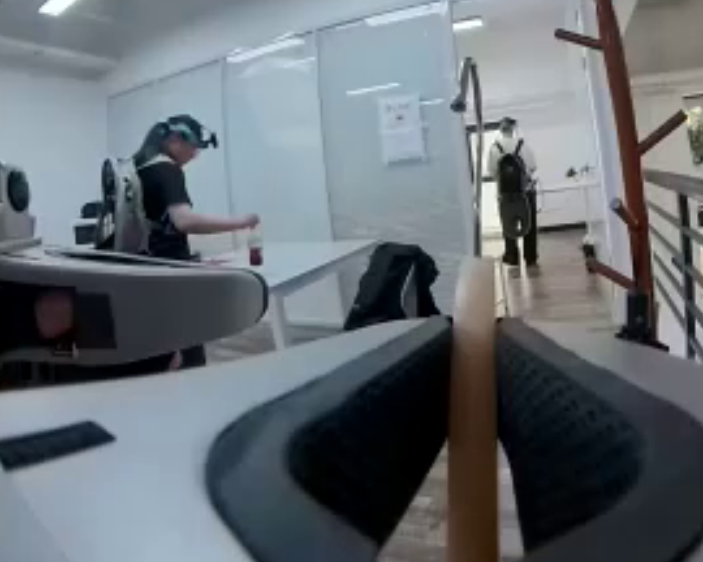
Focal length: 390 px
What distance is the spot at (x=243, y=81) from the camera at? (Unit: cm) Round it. 334cm
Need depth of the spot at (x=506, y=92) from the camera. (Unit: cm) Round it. 448cm
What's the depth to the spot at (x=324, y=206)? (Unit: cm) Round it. 322cm
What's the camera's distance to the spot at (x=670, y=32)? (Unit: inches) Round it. 131in
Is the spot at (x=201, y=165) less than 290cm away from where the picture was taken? no
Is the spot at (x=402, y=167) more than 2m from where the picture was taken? yes
